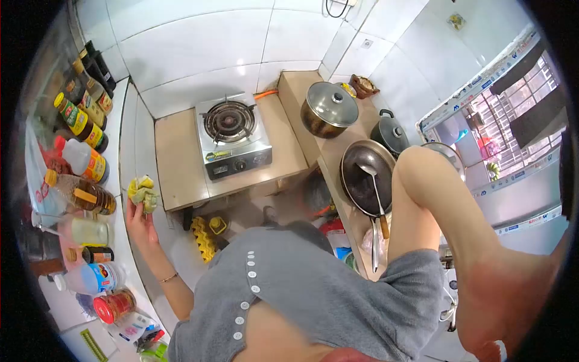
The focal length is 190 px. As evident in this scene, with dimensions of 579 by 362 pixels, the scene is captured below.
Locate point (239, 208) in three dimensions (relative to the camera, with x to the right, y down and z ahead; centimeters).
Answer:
(-37.9, 24.5, 127.9)

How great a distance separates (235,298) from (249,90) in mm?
940

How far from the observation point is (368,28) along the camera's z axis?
1.893 ft

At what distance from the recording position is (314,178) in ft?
3.734

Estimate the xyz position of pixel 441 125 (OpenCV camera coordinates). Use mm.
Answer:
(1005, -326, 911)

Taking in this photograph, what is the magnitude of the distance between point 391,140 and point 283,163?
567 millimetres

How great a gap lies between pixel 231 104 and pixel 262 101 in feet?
0.820

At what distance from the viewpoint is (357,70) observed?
2.859ft

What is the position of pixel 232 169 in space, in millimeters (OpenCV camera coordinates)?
(-244, -19, 741)

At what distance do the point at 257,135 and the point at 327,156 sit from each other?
30.9 centimetres

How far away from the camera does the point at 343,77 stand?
2.908ft

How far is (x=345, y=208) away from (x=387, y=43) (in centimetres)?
82.7

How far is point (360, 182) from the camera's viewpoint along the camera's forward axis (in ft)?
2.367

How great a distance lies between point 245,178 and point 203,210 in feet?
1.432

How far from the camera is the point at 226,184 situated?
2.534 feet

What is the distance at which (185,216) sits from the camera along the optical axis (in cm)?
84.2

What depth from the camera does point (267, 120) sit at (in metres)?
0.941

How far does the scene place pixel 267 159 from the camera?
80.4cm
